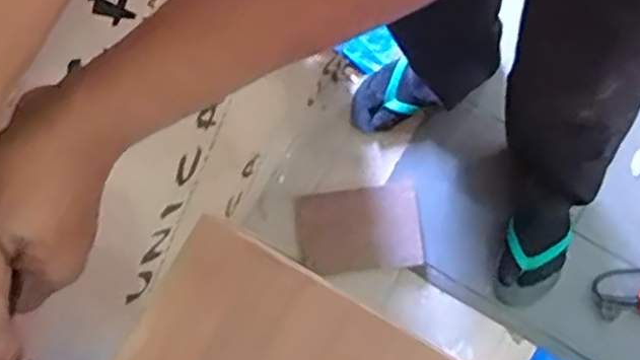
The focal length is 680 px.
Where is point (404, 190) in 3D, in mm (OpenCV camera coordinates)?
(149, 18, 1197)

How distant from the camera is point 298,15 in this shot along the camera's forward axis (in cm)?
32.6

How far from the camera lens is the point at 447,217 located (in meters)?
1.176

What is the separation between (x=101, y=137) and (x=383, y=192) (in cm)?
90.1

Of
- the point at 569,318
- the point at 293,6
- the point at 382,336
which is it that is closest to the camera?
the point at 293,6

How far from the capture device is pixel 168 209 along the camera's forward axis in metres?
0.817

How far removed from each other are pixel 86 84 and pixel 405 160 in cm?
91.2

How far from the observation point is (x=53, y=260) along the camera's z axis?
355 mm

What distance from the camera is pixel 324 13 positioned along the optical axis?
12.77 inches

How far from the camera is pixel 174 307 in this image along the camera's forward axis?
0.371 meters

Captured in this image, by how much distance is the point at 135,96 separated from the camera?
33.8cm

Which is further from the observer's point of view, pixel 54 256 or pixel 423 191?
pixel 423 191

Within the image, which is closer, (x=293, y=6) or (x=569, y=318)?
(x=293, y=6)

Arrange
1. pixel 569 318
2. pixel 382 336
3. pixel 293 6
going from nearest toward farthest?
pixel 293 6
pixel 382 336
pixel 569 318

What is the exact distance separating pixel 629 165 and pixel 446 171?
33.6 cm

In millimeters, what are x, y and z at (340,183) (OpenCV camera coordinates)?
(37, 5, 1226)

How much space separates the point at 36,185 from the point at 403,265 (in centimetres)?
89.6

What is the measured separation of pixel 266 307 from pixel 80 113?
13.9 centimetres

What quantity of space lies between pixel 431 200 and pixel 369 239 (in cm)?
12.9

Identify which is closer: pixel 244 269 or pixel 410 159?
pixel 244 269

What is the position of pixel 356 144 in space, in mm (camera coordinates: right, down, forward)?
(67, -65, 1235)

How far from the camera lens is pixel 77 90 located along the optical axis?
34.1 cm

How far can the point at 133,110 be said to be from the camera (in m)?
0.340
